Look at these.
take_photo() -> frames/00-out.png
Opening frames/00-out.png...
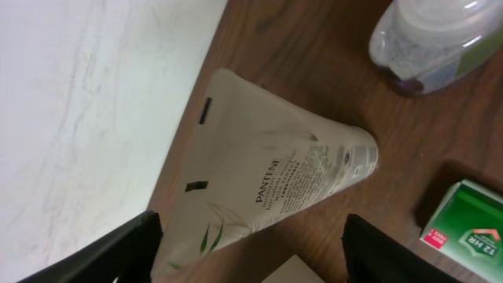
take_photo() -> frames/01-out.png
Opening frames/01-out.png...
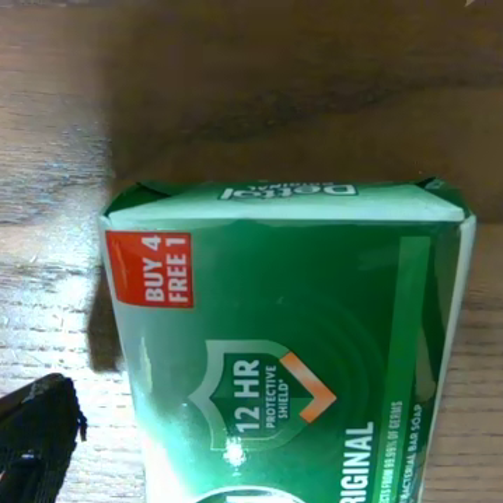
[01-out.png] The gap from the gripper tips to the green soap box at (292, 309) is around 38 mm.
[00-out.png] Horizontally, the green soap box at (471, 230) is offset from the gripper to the right.
